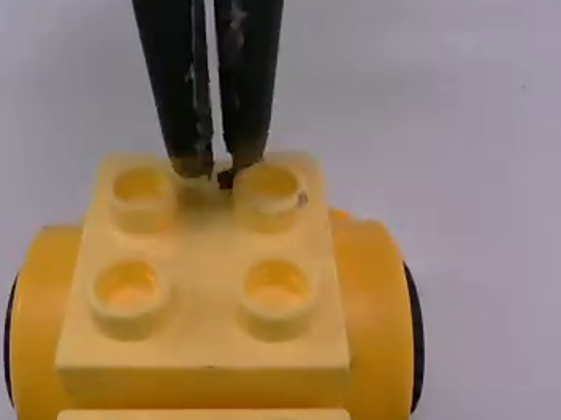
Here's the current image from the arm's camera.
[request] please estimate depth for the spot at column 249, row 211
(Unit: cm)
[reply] About 8.0 centimetres
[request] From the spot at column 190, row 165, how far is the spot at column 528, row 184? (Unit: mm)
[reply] About 101 millimetres
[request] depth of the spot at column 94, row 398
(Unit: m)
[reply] About 0.068 metres
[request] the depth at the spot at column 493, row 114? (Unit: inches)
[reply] About 6.5 inches
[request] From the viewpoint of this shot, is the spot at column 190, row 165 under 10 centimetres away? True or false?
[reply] True
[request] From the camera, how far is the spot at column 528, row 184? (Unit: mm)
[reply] About 149 millimetres
